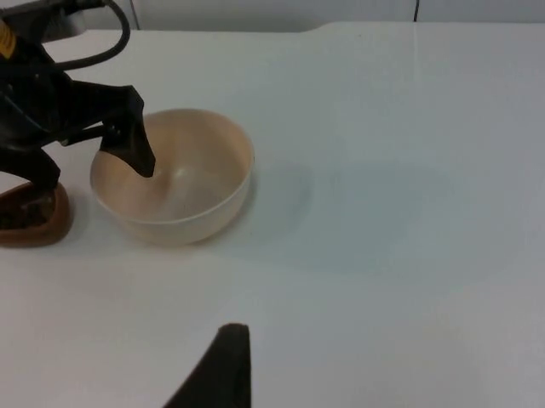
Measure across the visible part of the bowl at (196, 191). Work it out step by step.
True size ≈ 14.1 cm
Edges: (119, 221), (241, 128)
Apparent size = sqrt((241 - 119)^2 + (221 - 128)^2) = 153 px
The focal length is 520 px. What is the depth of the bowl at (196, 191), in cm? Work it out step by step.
Depth = focal length * true size / apparent size = 520 * 14.1 / 153 = 47.9 cm
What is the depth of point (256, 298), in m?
0.445
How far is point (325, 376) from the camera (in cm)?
39.7
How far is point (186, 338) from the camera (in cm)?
42.5
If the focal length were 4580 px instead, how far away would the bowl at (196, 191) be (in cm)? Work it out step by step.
Depth = focal length * true size / apparent size = 4580 * 14.1 / 153 = 422.1 cm
